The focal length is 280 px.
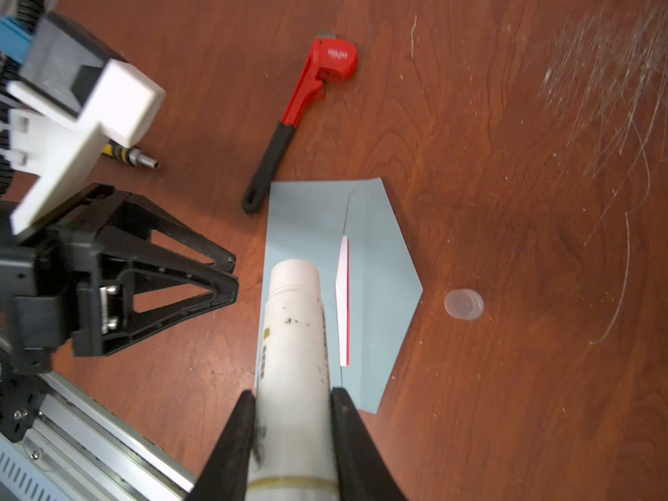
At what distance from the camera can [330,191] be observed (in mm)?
323

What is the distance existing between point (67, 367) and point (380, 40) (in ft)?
1.819

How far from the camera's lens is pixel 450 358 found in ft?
0.947

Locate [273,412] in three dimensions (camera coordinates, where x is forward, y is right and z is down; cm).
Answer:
(7.5, -1.7, 4.1)

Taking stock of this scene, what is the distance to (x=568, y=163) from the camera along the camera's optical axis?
1.012 feet

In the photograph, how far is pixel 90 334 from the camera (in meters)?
0.128

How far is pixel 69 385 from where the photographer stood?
318 millimetres

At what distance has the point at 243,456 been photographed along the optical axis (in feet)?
0.201

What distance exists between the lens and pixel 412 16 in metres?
0.351

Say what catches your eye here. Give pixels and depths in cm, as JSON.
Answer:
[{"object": "white round glue stick", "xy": [294, 338], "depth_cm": 9.3}]

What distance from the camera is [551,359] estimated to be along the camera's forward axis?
0.928 feet

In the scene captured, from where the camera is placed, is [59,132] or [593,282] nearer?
[59,132]

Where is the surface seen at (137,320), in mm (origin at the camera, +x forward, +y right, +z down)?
(149, -114, 38)

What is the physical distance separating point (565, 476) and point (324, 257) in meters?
0.266

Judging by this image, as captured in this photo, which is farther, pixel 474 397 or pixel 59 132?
pixel 474 397

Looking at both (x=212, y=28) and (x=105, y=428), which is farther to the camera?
(x=212, y=28)

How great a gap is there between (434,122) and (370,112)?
0.071 meters

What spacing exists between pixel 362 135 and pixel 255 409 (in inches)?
12.17
